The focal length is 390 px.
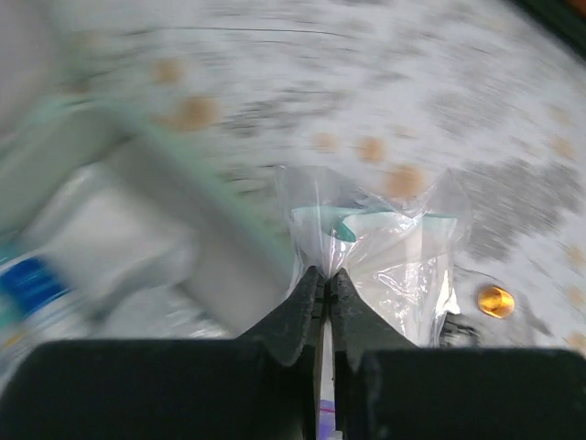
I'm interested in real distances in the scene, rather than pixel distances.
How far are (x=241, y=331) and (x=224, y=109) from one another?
179mm

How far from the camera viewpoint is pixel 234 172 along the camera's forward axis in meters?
0.32

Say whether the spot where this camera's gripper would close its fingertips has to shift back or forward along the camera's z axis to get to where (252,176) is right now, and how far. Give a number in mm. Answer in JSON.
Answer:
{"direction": "forward", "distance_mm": 175}

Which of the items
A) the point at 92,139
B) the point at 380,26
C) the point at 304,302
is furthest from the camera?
the point at 380,26

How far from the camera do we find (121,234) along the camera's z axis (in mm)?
306

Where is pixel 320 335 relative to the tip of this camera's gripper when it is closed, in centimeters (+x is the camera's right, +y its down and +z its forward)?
(-0.6, 0.7, -5.5)

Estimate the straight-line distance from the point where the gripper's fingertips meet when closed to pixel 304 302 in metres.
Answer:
0.05

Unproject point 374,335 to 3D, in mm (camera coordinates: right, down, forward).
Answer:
(17, 24, 80)

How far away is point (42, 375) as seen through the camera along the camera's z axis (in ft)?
0.11

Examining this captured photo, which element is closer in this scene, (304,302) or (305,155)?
(304,302)

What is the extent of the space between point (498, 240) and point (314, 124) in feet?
0.60

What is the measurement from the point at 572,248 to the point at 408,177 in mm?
159

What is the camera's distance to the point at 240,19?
0.32m

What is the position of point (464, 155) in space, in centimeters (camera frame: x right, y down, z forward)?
(14.4, -5.4, 31.7)

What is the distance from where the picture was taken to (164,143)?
0.32 metres

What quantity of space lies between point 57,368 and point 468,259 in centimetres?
33.3

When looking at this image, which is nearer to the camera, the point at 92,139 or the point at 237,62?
the point at 92,139

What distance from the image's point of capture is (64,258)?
1.003 feet

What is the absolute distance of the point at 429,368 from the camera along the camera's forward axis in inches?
1.24

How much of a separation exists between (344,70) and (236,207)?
14.1cm

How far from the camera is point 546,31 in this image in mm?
310

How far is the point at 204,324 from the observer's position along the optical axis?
1.029 feet

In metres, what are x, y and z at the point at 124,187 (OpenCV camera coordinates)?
(-0.131, -0.025, 0.322)

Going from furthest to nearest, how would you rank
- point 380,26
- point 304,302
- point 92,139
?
point 380,26 > point 92,139 > point 304,302

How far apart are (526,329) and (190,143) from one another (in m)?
0.33

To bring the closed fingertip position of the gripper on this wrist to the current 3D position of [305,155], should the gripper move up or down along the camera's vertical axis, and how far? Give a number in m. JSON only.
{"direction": "up", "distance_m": 0.073}
